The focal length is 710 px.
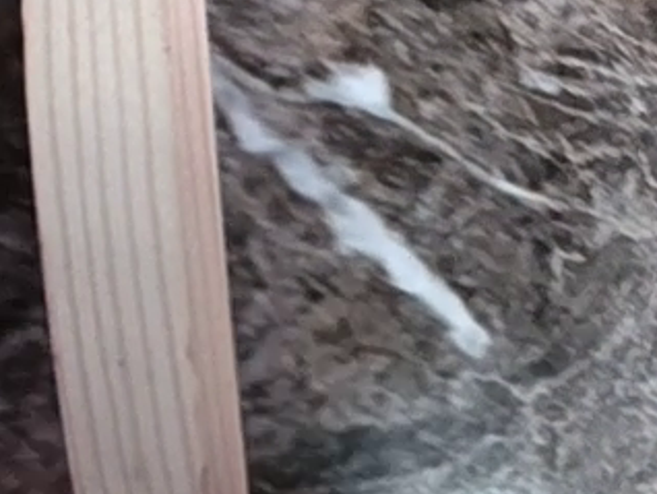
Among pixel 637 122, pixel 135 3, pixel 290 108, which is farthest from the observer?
pixel 637 122

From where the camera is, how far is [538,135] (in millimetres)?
105

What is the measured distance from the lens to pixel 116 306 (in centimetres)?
6.9

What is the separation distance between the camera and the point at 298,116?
92 millimetres

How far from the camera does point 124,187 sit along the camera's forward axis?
69 mm

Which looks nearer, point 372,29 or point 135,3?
point 135,3

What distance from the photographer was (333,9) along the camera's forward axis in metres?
0.093

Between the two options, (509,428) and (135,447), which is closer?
(135,447)

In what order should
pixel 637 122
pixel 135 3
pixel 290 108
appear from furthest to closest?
1. pixel 637 122
2. pixel 290 108
3. pixel 135 3

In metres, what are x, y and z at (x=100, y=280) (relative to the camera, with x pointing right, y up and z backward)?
(-0.023, -0.003, -0.069)

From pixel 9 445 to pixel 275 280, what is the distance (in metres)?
0.040

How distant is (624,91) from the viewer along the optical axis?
0.111 meters

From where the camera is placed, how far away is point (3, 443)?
0.262 feet

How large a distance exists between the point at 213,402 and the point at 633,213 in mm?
77

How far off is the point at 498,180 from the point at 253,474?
0.055 metres

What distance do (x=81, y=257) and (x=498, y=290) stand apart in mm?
61

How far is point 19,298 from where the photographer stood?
0.080 m

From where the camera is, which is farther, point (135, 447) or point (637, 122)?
point (637, 122)

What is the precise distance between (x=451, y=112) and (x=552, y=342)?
0.127 ft

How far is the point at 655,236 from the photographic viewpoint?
0.374 ft

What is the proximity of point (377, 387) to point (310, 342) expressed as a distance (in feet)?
0.039

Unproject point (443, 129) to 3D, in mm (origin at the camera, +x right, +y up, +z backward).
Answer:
(16, 17, -99)

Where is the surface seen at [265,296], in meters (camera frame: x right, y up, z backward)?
(-0.008, -0.006, -0.091)
